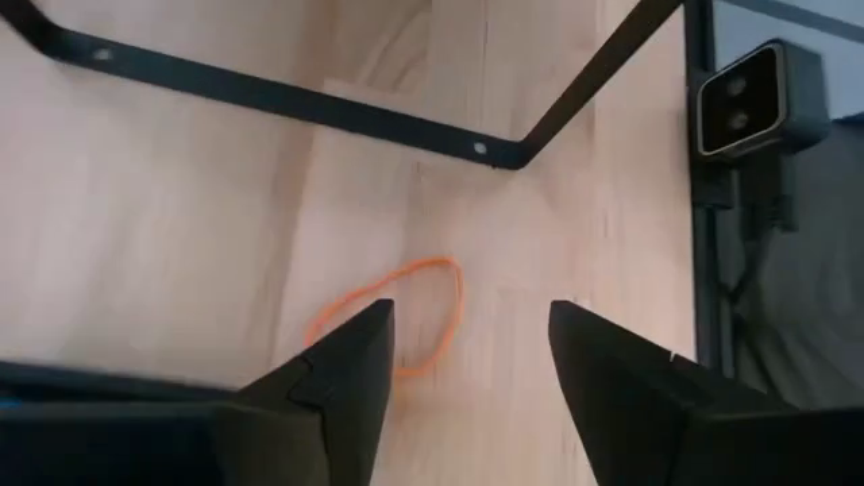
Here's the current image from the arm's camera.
(1) For alignment with the black frame bar located at (x=78, y=49), what lateral step should the arm take, in centimetres? Digits only. Count right as positive.
Solution: -16.3
(2) In the picture from the camera on the wrist, what's the up/down difference between the black frame bar located at (x=78, y=49) and the gripper's direction line, in centimetres? Digits only. Use signs: + is down.
Solution: -7.2
(3) Estimate how far from the lens the black frame bar located at (x=78, y=49) is. Answer in centimetres. Digits only.
Solution: 18.4
